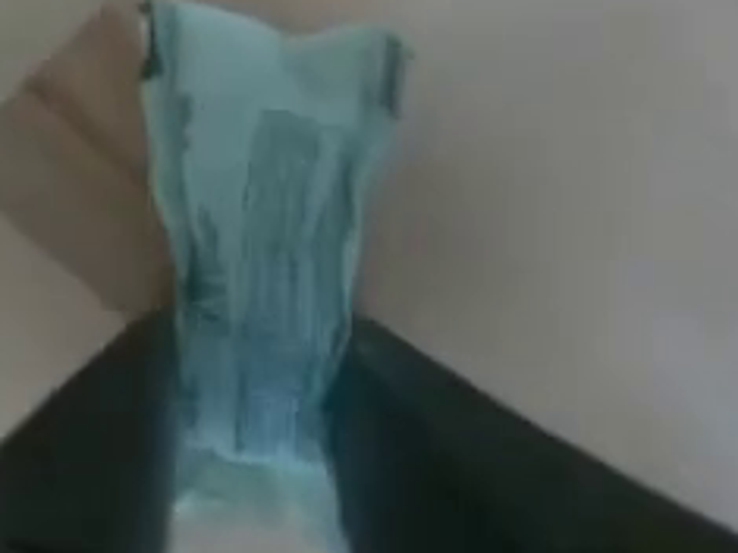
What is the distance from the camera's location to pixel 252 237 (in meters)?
0.097

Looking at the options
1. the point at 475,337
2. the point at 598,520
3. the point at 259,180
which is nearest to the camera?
the point at 598,520

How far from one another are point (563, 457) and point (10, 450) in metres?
0.040

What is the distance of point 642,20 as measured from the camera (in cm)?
10.7

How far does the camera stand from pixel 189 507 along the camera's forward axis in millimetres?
115

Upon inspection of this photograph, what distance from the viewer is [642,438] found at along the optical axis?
0.126 m

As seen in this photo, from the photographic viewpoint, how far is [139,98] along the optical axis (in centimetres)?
9.8

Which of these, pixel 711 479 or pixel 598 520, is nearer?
pixel 598 520

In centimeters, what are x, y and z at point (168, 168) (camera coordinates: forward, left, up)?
(9.5, 1.9, 1.0)

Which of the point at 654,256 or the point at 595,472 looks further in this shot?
the point at 654,256

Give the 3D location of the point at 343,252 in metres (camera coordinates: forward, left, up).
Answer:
(0.100, 0.003, 0.002)

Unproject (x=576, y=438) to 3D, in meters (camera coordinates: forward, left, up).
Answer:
(0.124, -0.022, -0.018)

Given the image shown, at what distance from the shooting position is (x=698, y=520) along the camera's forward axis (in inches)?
2.85

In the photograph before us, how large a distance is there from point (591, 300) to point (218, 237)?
0.143 ft

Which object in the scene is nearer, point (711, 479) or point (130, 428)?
point (130, 428)

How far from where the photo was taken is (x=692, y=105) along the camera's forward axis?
0.112 meters

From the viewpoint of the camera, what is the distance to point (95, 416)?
0.078 m

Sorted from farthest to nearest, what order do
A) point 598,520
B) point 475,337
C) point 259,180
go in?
1. point 475,337
2. point 259,180
3. point 598,520

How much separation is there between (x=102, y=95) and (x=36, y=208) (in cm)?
1.4

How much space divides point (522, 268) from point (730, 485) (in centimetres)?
3.8

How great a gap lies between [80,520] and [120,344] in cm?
3.4

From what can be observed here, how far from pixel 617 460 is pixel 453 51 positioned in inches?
2.04

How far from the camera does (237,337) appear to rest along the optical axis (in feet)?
0.329
